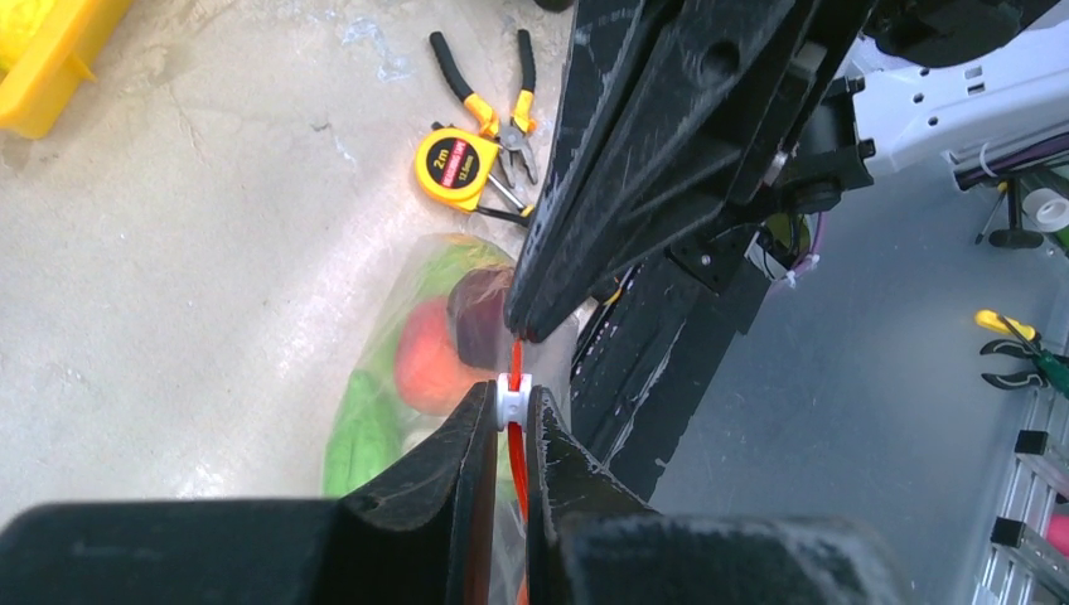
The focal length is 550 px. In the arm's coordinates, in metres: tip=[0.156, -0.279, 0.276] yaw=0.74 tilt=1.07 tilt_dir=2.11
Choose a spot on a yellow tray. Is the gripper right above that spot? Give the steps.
Yellow tray: at (49, 69)
Where the gripper would land: (403, 405)
Offset right in the picture ≈ -0.208 m
Offset up in the picture ≈ 0.180 m
Picture right, in the arm's axes = (cos(yaw), sin(yaw)) = (cos(0.74), sin(0.74)) = (0.738, 0.674)
Picture up, in the arm's axes = (-sin(yaw), cos(yaw)) = (-0.674, 0.738)
Move = offset right * picture right + offset up * picture up = -0.208 * (0.738, 0.674) + 0.180 * (-0.674, 0.738) = (-0.275, -0.007) m
Goal = tip + move = (0.156, -0.279) + (-0.275, -0.007) = (-0.119, -0.286) m
Distance to move = sqrt((-0.275)^2 + (-0.007)^2) = 0.275 m
Lined up (within 0.02 m)? 0.275 >= 0.02, so no
